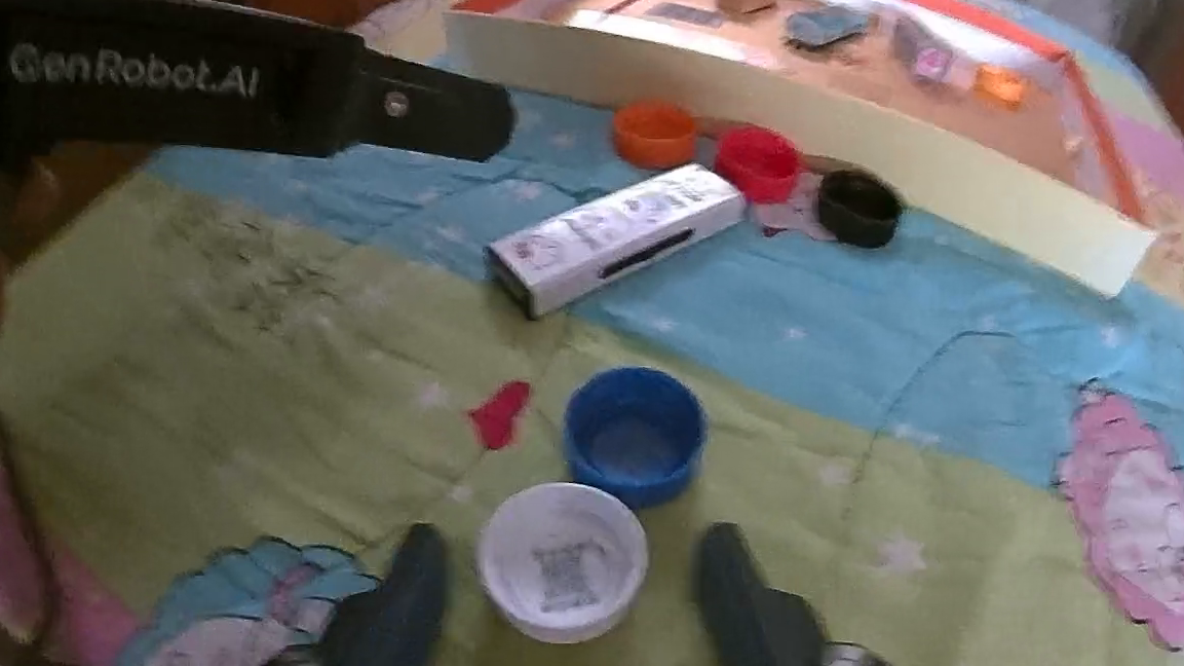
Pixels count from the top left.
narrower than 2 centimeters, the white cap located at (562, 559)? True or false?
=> false
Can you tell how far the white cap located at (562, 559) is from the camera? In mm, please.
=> 124 millimeters
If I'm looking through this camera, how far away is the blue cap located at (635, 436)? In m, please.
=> 0.14 meters
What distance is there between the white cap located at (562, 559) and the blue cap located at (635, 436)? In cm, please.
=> 3 centimeters
